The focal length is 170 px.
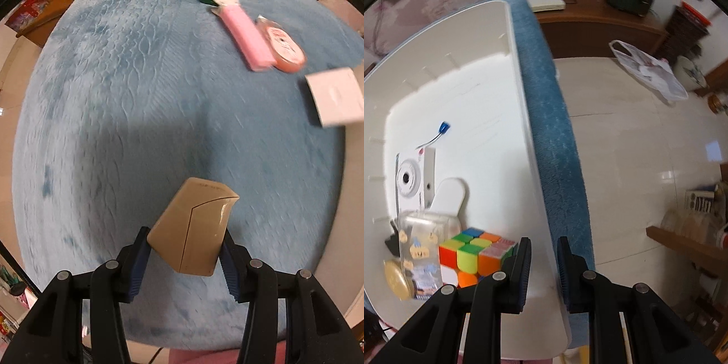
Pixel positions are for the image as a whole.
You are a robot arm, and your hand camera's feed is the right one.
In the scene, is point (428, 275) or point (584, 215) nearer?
point (428, 275)

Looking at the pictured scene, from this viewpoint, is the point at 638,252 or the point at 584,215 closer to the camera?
the point at 584,215

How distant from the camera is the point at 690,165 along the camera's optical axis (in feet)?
2.721

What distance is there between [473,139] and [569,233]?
0.140 metres

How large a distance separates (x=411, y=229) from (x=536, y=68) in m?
0.213

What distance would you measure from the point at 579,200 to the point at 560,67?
1002mm

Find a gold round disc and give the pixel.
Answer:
[396,277]

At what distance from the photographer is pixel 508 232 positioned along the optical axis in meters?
0.164

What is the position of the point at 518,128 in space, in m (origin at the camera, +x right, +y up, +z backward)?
(-0.027, 0.054, -0.167)

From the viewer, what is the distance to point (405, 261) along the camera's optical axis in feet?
0.336

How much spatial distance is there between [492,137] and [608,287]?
0.537ft

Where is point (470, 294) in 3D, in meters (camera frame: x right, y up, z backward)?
(-0.037, -0.054, -0.065)

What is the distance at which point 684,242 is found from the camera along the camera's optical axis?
0.514 meters

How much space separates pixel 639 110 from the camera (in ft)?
2.791

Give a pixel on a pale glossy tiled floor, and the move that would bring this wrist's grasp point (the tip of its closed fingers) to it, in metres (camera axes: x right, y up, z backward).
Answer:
[639, 145], offset (0.515, 0.260, -0.717)

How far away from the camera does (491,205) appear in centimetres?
16.7

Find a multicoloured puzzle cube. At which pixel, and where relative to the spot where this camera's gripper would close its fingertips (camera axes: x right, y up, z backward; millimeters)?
(474, 254), offset (-53, -5, 15)

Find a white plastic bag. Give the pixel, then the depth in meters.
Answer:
[651,70], 0.768 meters

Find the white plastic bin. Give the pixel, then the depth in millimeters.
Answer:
(474, 92), 173 millimeters

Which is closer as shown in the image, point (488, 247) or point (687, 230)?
point (488, 247)

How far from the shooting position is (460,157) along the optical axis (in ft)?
0.557

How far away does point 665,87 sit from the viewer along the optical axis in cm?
76.2
